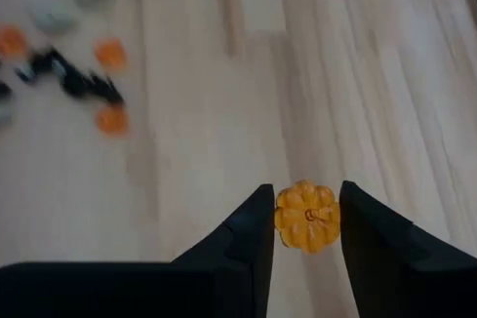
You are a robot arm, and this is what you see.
**For my lab report, what is the width of the orange pumpkin trinket at pixel (110, 54)? [millimetres] Say it as you would aloud.**
Twenty-two millimetres.

**Where along the depth axis is the orange pumpkin trinket at pixel (110, 54), counting from the camera? [millimetres] Say it as you would aloud.**
Two hundred seventy-one millimetres.

